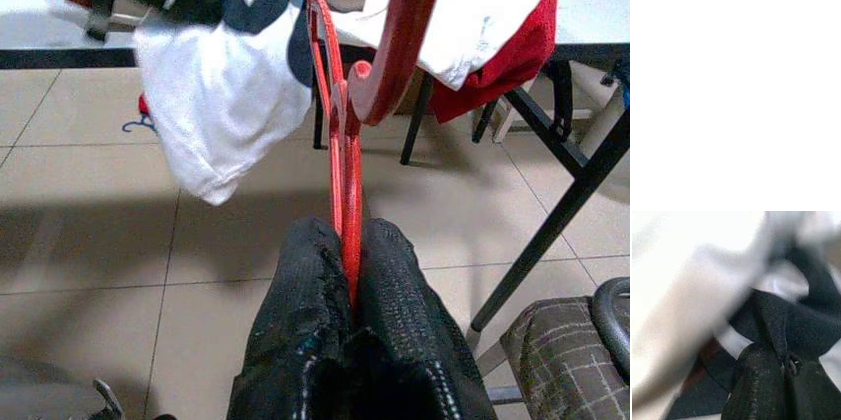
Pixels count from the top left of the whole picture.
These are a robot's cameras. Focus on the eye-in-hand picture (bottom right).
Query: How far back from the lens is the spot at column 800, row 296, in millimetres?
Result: Depth: 110 millimetres.
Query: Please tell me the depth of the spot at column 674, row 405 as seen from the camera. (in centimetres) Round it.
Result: It's roughly 9 centimetres from the lens.
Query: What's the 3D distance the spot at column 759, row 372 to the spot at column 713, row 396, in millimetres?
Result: About 27 millimetres apart.
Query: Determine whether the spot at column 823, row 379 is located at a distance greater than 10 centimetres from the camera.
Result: No.
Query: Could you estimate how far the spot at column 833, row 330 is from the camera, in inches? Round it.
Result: Looks like 4 inches.
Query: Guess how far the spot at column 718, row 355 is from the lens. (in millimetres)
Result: Close to 95 millimetres.
